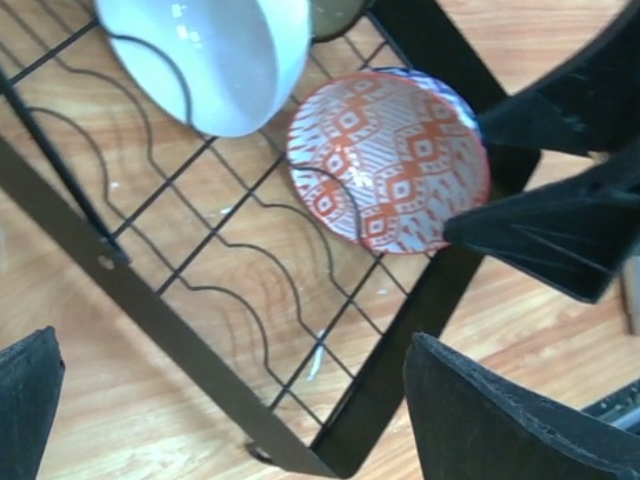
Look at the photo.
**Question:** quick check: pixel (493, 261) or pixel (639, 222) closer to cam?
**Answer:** Pixel (639, 222) is the nearer one.

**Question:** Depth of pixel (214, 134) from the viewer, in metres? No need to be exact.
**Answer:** That's 0.33 m.

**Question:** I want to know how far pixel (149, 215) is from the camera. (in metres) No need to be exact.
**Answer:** Roughly 0.33 m from the viewpoint.

